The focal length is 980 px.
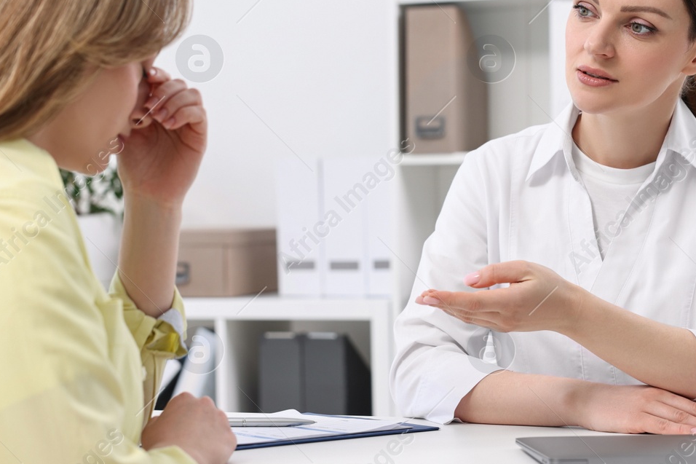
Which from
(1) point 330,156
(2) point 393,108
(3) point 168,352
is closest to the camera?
(3) point 168,352

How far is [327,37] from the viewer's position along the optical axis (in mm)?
3025

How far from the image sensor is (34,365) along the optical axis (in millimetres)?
707

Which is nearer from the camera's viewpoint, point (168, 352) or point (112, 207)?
point (168, 352)

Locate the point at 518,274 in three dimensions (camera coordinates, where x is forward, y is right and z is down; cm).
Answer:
(103, 18, 4)

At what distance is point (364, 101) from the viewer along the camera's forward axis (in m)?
3.00

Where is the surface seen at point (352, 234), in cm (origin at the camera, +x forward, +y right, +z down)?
(267, 1, 1)

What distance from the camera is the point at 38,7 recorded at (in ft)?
2.75

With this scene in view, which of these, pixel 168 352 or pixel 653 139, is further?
pixel 653 139

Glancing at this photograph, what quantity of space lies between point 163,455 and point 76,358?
163 millimetres

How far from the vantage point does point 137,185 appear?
44.5 inches

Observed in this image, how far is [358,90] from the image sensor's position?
3.01 m

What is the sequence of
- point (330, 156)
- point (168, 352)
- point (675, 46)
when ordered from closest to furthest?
1. point (168, 352)
2. point (675, 46)
3. point (330, 156)

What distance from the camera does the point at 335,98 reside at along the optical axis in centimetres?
303

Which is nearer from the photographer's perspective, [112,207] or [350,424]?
[350,424]

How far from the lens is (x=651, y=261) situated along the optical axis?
4.56 ft

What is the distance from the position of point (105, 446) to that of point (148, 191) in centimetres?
45

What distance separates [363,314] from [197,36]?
1122 millimetres

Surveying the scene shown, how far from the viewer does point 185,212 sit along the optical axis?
3145 mm

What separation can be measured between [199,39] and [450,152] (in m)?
1.03

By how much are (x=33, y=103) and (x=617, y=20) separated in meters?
0.85

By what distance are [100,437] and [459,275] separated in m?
0.78

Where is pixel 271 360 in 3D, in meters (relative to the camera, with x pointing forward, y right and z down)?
(2.67, -0.21, 0.35)
